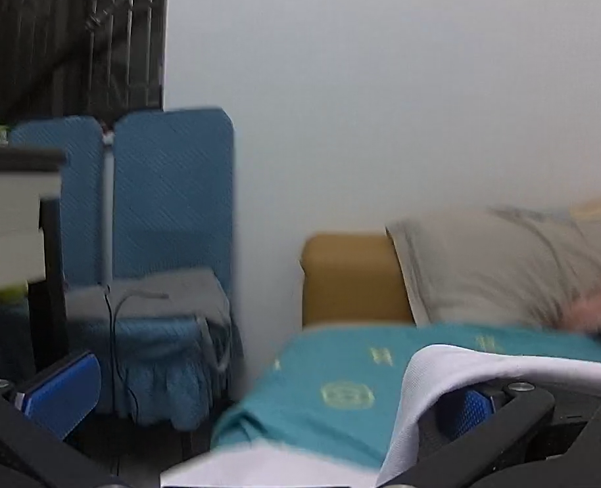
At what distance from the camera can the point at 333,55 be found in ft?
4.15

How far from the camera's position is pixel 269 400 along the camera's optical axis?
2.185ft

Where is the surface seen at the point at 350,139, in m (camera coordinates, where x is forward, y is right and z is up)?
(1.276, 0.133, 0.274)

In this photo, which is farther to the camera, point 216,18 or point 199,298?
point 216,18

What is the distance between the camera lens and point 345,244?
120.2 centimetres

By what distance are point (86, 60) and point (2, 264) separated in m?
1.18

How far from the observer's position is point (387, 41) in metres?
1.24

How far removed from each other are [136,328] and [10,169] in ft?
1.54

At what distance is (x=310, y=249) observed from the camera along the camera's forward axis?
121.8cm

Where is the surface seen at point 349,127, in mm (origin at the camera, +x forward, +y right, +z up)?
(1274, 132, 306)

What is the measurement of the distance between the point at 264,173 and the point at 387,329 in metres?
0.58

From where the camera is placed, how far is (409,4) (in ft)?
3.99

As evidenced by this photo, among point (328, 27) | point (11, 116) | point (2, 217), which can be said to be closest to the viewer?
point (2, 217)

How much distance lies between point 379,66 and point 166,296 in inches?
31.82

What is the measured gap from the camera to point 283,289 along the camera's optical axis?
4.382ft

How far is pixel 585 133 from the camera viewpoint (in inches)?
45.76

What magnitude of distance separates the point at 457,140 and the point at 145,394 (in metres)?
0.98

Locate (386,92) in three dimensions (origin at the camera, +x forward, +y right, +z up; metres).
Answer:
(1.250, 0.233, 0.398)

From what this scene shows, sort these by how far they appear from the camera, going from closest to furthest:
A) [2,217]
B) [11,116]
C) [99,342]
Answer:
[2,217], [99,342], [11,116]

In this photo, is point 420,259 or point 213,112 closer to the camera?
point 420,259

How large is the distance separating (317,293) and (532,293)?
0.50 metres

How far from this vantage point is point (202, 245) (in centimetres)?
132.0

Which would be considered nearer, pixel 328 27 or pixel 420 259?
pixel 420 259
